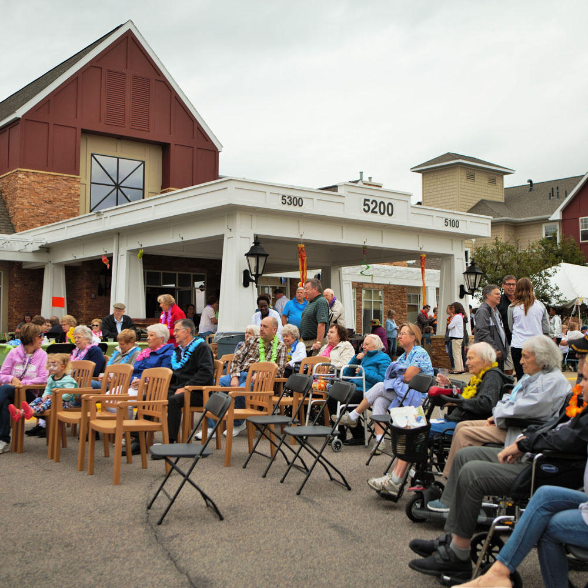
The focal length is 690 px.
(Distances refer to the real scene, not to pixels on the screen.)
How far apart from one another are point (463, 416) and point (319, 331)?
4972mm

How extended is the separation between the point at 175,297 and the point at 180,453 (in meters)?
17.5

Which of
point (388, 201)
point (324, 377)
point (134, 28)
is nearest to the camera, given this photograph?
point (324, 377)

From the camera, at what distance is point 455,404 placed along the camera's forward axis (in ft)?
18.9

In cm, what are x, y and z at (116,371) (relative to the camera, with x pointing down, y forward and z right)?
(87, 773, -199)

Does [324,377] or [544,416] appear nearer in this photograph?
[544,416]

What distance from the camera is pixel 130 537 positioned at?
4781mm

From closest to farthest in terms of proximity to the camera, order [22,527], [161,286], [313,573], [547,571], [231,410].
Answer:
[547,571], [313,573], [22,527], [231,410], [161,286]

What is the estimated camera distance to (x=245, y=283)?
14352mm

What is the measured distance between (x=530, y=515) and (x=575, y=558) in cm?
78

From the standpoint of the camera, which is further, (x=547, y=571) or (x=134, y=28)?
(x=134, y=28)

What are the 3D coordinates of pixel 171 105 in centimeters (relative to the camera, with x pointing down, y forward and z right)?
(-739, 2698, -481)

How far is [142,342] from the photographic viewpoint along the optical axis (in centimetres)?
1411

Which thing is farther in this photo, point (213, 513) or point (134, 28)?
point (134, 28)

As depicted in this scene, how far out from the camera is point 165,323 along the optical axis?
40.0 ft

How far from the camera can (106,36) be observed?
26.7 meters

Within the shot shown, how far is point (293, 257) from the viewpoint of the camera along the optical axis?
887 inches

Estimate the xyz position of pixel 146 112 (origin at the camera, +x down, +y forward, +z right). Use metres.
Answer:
(-6.90, 26.17, -5.62)

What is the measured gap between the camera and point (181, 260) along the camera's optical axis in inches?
882

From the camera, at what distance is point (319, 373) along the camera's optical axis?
899 centimetres

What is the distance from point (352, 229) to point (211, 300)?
4.22 metres

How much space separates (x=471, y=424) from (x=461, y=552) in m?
1.37

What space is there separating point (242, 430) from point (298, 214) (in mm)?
7404
